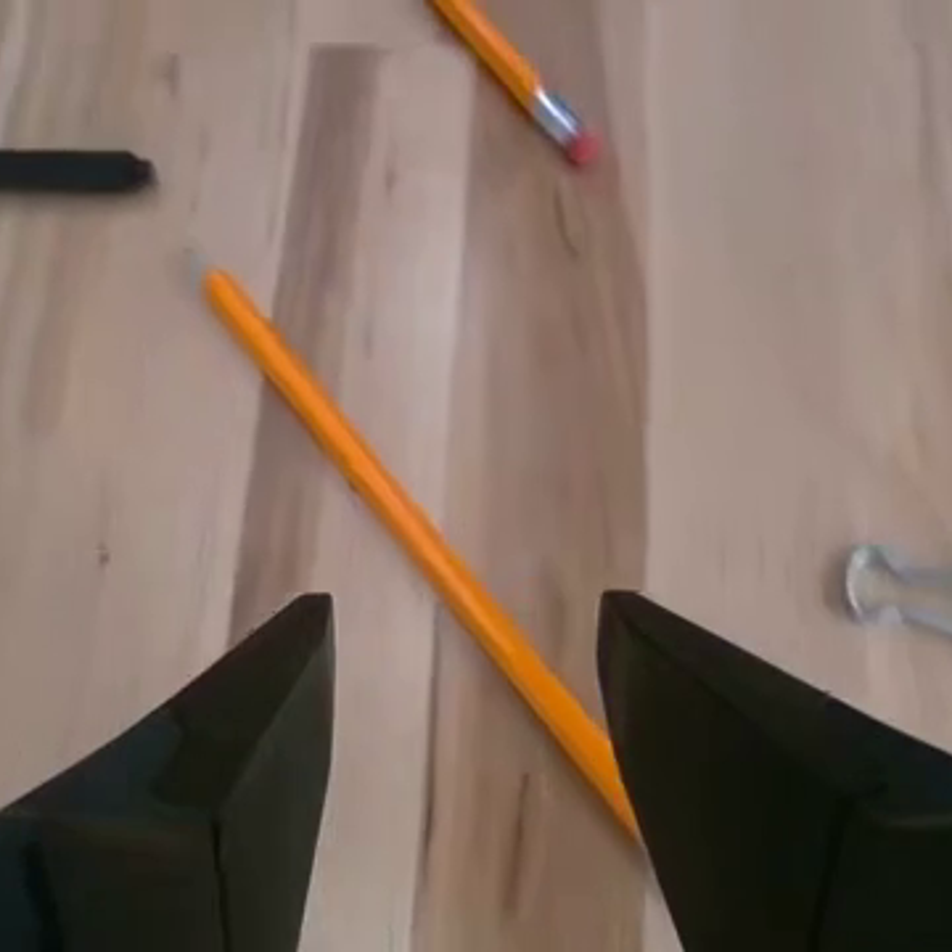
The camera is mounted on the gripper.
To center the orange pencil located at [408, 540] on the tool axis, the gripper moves 0.3 inches left and 0.8 inches down.
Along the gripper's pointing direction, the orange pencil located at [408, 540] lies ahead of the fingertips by 2.7 inches.
